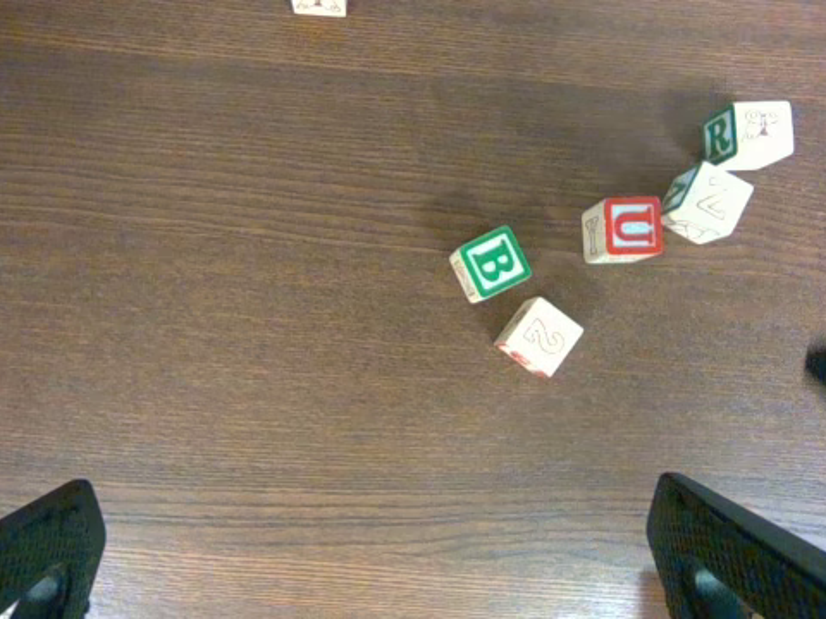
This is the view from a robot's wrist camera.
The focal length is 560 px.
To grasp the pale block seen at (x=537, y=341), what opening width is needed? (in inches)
Approx. 1.3 in
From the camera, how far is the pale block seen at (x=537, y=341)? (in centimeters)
Approx. 28.8 cm
